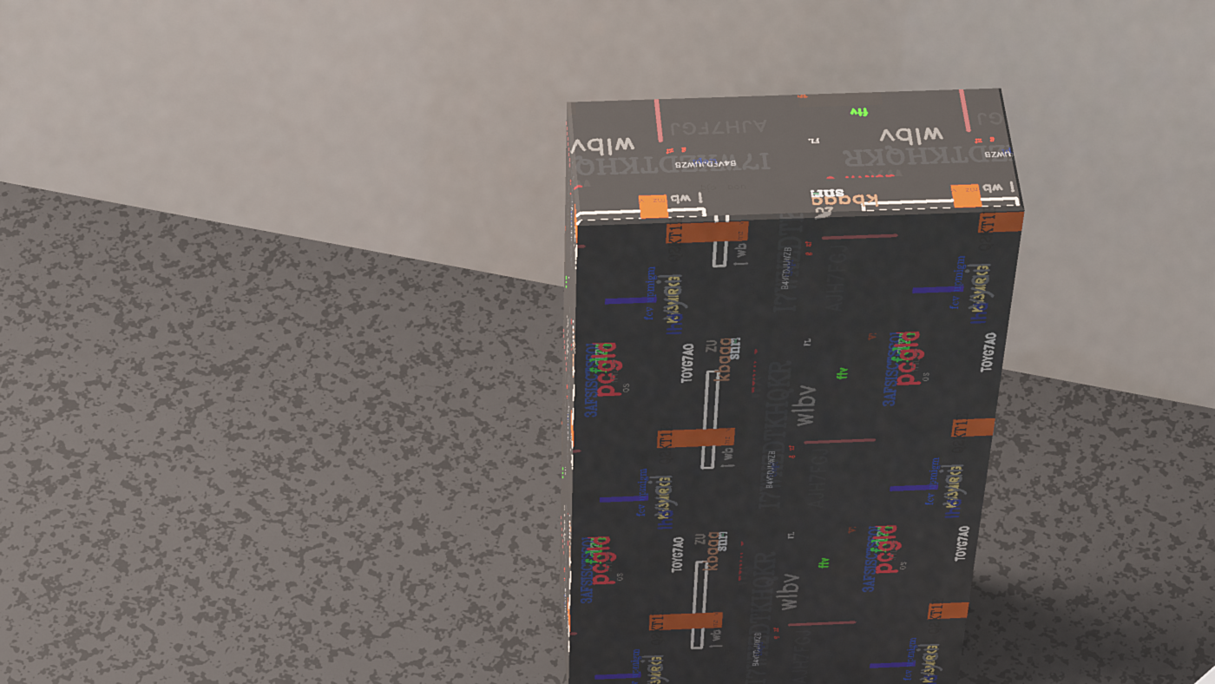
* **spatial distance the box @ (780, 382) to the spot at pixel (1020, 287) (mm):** 151
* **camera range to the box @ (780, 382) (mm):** 838
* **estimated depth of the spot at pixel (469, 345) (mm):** 998
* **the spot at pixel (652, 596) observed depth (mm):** 891
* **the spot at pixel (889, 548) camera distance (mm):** 884
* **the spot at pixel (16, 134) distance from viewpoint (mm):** 1019
